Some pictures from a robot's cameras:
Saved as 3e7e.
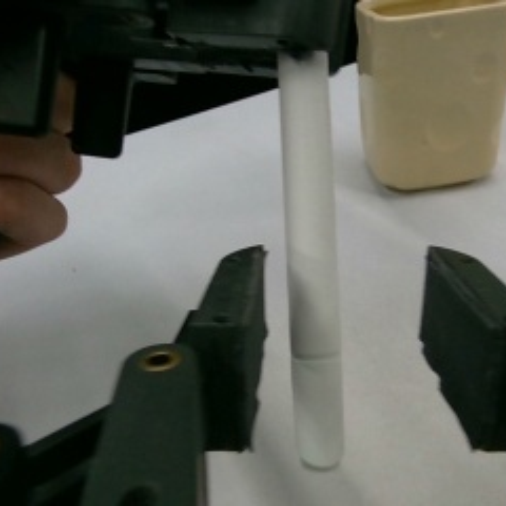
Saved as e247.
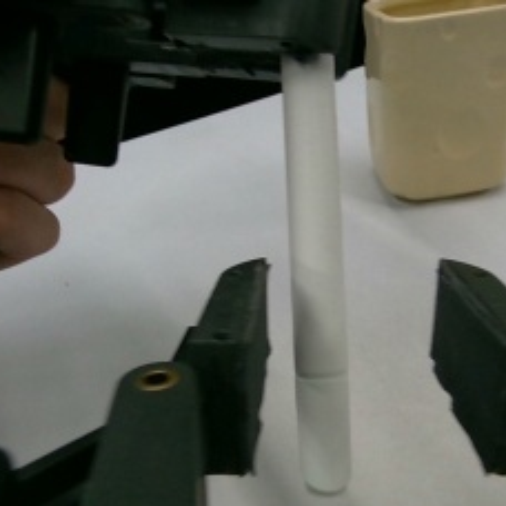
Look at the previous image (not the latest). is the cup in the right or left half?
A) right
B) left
A
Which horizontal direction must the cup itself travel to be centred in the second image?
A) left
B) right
A
